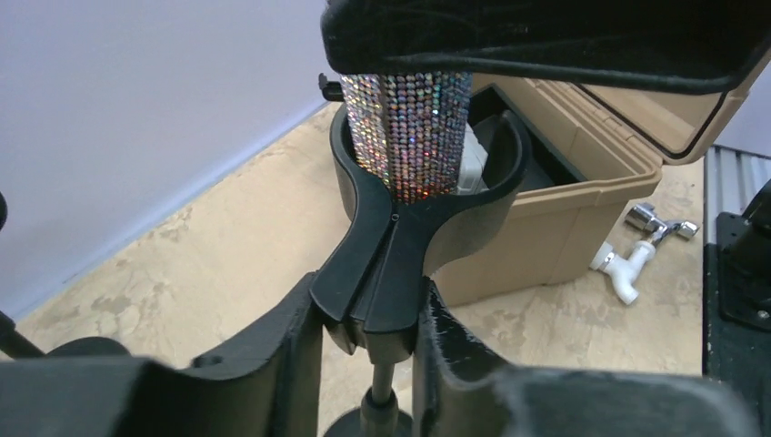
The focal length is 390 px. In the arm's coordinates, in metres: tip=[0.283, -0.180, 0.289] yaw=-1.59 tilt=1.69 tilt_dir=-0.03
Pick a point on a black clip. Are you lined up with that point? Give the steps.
Black clip: pixel (405, 238)
Spot straight below the gripper: (370, 286)
Error right in the image ≈ 0.014 m
Error up in the image ≈ -0.003 m
Image right, in the arm's axes = (cos(yaw), sin(yaw)) = (cos(-1.59), sin(-1.59)) = (-0.019, -1.000)
Image up, in the arm's axes = (-sin(yaw), cos(yaw)) = (1.000, -0.019)
Move = error right × image right + error up × image up = 0.014 × (-0.019, -1.000) + (-0.003) × (1.000, -0.019) = (-0.003, -0.014) m
New position = tip + move = (0.283, -0.180) + (-0.003, -0.014) = (0.280, -0.194) m
Distance to move = √((-0.003)² + (-0.014)²) = 0.014 m
Lined up (within 0.02 m)? 0.014 < 0.02, so yes
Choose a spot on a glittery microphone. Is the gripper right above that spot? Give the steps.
Glittery microphone: pixel (408, 109)
Spot straight below the gripper: (370, 286)
Error right in the image ≈ 0.017 m
Error up in the image ≈ 0.007 m
Image right, in the arm's axes = (cos(yaw), sin(yaw)) = (cos(-1.59), sin(-1.59)) = (-0.019, -1.000)
Image up, in the arm's axes = (-sin(yaw), cos(yaw)) = (1.000, -0.019)
Move = error right × image right + error up × image up = 0.017 × (-0.019, -1.000) + 0.007 × (1.000, -0.019) = (0.007, -0.017) m
New position = tip + move = (0.283, -0.180) + (0.007, -0.017) = (0.290, -0.197) m
Distance to move = √(0.007² + (-0.017)²) = 0.018 m
Lined up (within 0.02 m)? 0.018 < 0.02, so yes
